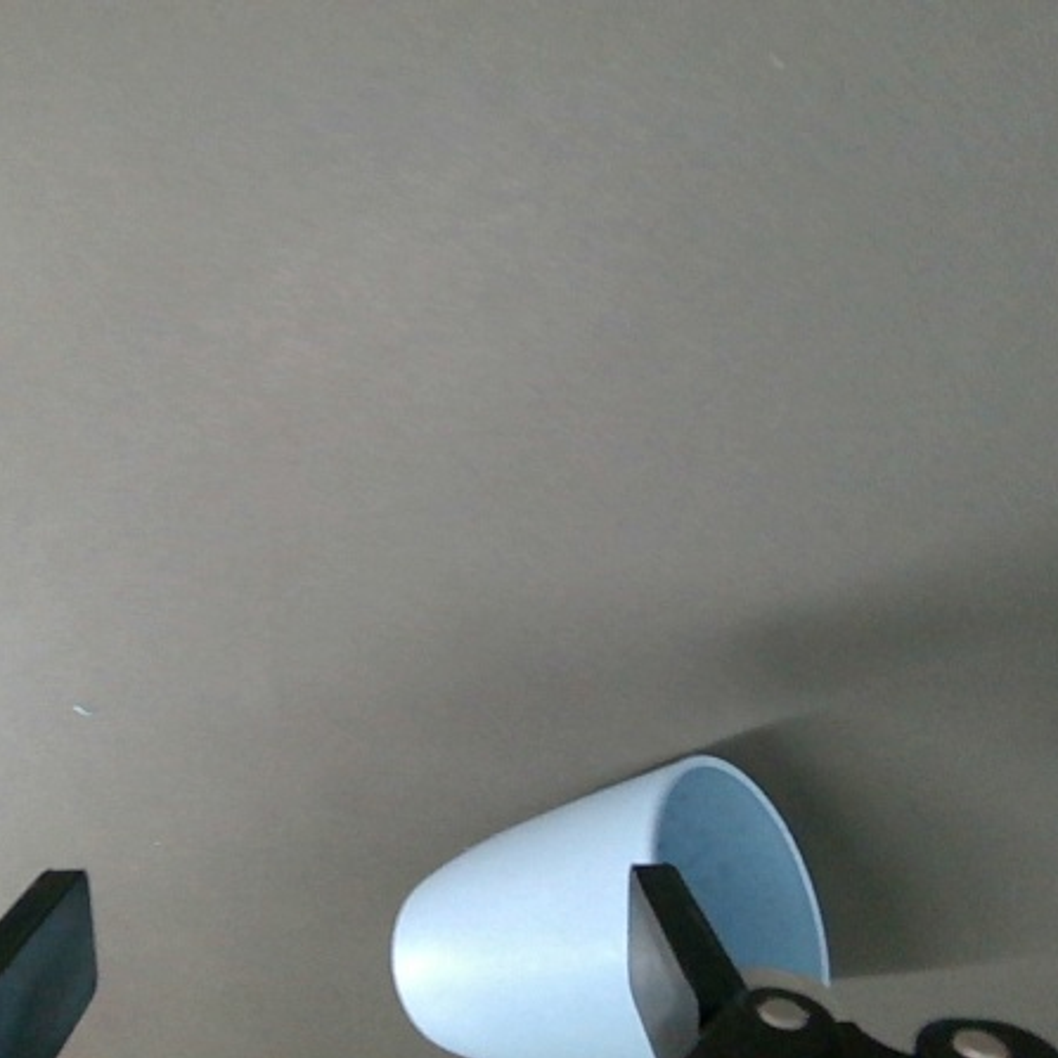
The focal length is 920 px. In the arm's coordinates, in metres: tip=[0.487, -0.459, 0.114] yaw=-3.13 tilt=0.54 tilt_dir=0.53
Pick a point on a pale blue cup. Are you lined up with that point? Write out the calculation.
Pale blue cup: pixel (595, 940)
Spot straight below the gripper: (582, 661)
Error right in the image: about 0.028 m
Error up in the image: about -0.035 m
Image right, in the arm's axes = (cos(yaw), sin(yaw)) = (cos(-3.13), sin(-3.13)) = (-1.000, -0.012)
Image up, in the arm's axes = (-sin(yaw), cos(yaw)) = (0.012, -1.000)
Move = error right * image right + error up * image up = 0.028 * (-1.000, -0.012) + (-0.035) * (0.012, -1.000) = (-0.028, 0.035) m
New position = tip + move = (0.487, -0.459) + (-0.028, 0.035) = (0.459, -0.424) m
Length of the move = sqrt((-0.028)^2 + 0.035^2) = 0.045 m
Lined up (within 0.02 m)? 0.045 >= 0.02, so no
